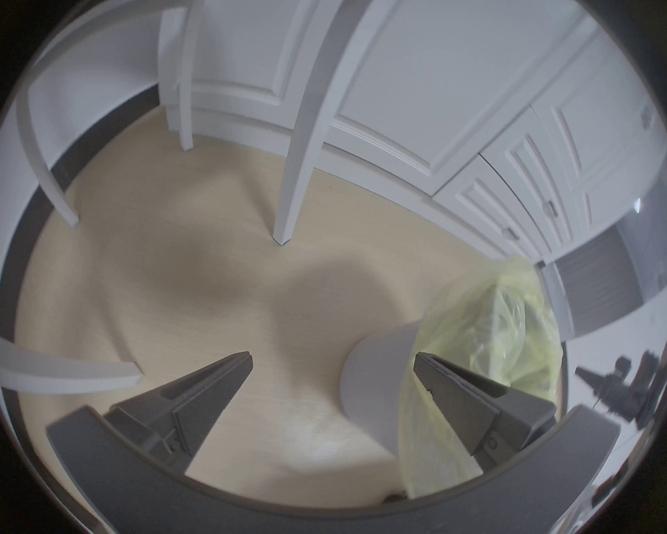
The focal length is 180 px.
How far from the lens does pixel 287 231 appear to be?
0.287 meters

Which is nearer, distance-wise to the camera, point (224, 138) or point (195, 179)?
point (195, 179)

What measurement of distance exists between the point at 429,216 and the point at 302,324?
523mm

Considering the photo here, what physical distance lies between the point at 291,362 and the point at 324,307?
0.342ft

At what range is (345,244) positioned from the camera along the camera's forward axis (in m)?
0.377

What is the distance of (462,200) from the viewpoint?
1.462ft

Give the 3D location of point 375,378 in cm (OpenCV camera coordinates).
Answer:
(4.7, 12.2, 17.8)

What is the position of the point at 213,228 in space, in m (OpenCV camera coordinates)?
(-0.212, -0.070, 0.280)

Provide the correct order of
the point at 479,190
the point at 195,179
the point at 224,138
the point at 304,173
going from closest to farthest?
the point at 304,173
the point at 195,179
the point at 224,138
the point at 479,190

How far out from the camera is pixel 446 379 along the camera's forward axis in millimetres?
61

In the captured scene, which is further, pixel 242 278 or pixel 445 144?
pixel 445 144

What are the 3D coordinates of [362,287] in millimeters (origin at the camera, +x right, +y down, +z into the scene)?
(58, 38, 350)

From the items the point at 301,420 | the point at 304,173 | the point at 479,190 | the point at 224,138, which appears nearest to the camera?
the point at 304,173

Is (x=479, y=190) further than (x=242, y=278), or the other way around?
(x=479, y=190)

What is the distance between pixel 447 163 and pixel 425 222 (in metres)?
0.217

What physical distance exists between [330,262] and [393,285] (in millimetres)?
149

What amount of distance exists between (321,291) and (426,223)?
0.446 meters

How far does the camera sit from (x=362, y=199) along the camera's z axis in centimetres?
46.7

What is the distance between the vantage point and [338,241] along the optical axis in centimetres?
37.4

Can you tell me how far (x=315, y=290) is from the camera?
31.0cm

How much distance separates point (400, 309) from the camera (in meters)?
0.365

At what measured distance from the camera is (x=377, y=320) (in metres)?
0.334

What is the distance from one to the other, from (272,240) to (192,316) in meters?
0.183
